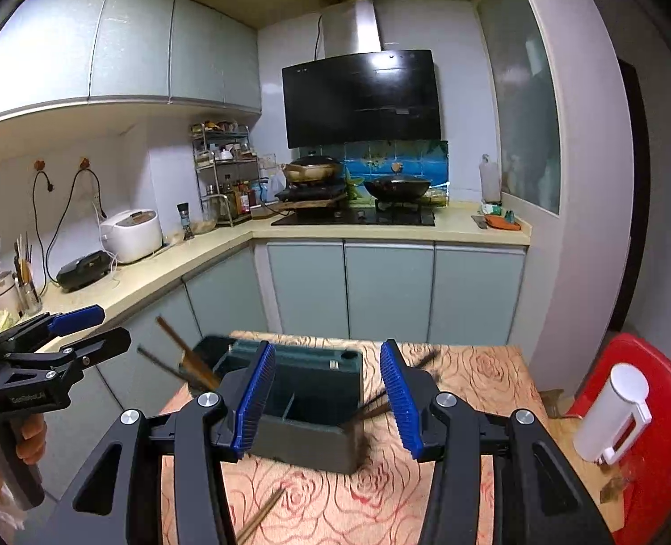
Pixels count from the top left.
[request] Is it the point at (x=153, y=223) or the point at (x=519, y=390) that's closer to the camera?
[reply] point at (x=519, y=390)
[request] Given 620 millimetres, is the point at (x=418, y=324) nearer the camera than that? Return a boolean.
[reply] False
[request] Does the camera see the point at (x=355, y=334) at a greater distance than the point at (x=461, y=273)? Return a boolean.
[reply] True
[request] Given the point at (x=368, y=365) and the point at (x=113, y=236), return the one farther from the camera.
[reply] point at (x=113, y=236)
